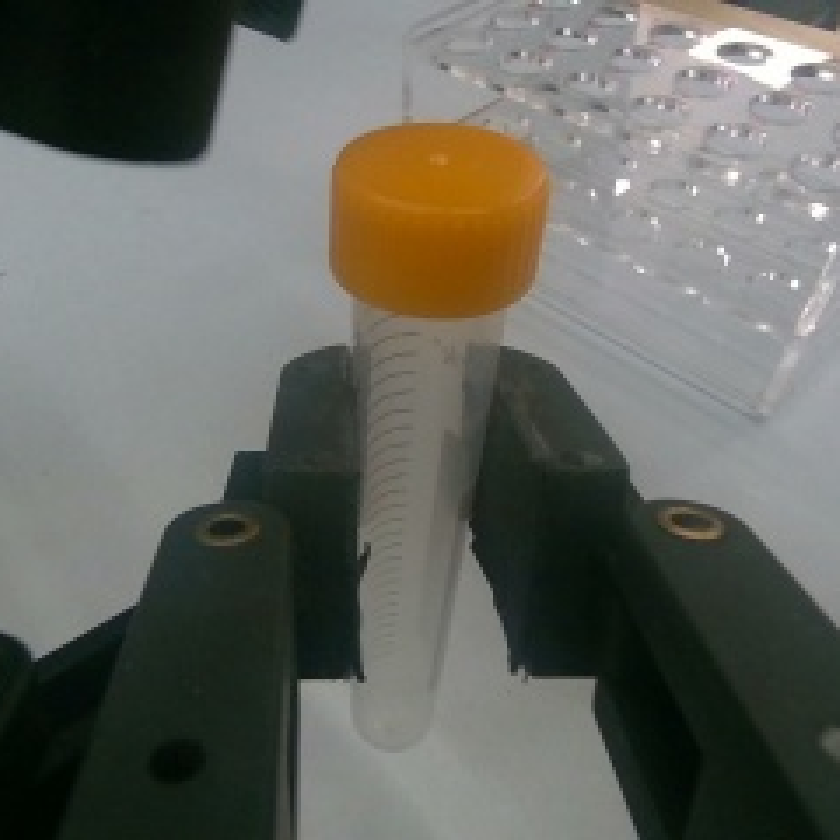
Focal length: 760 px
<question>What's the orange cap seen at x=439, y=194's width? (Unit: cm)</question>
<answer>1.9 cm</answer>
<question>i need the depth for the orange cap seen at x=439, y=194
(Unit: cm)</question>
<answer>6.6 cm</answer>
